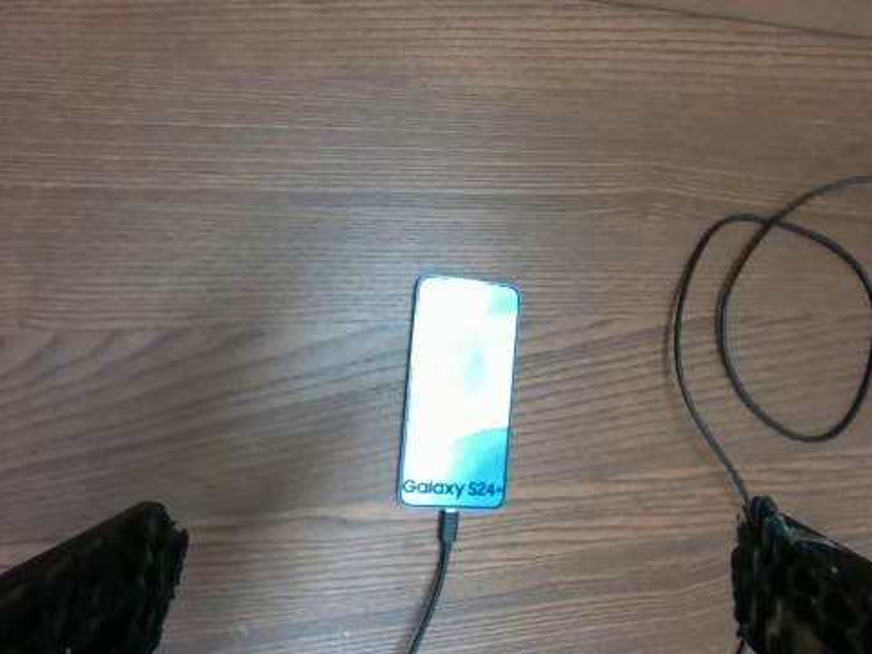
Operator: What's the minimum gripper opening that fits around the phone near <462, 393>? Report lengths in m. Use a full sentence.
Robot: The phone near <462, 393> has a width of 0.074 m.
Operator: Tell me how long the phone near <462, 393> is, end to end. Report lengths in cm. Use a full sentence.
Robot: The actual length of the phone near <462, 393> is close to 15.7 cm.
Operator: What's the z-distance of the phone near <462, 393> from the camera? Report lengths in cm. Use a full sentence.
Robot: Along the camera's viewing axis, the phone near <462, 393> is 41.2 cm out.
